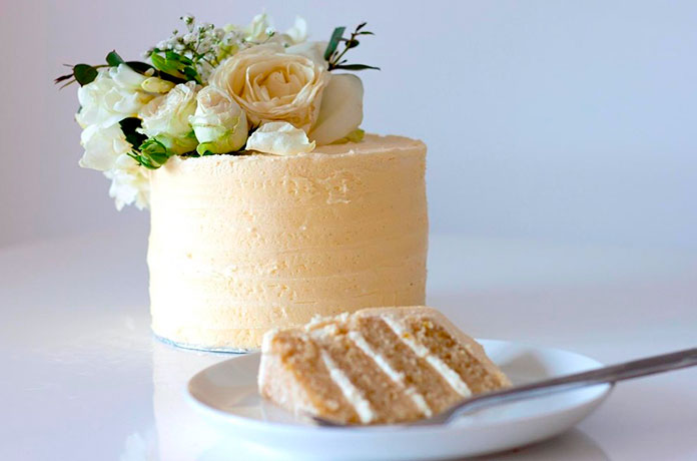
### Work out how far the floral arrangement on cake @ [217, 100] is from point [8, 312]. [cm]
22.9 cm

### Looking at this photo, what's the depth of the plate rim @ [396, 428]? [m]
0.694 m

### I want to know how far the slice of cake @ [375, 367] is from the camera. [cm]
73.9 cm

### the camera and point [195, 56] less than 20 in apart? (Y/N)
N

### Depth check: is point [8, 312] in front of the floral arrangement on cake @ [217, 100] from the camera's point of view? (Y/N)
N

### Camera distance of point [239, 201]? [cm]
89.1 cm

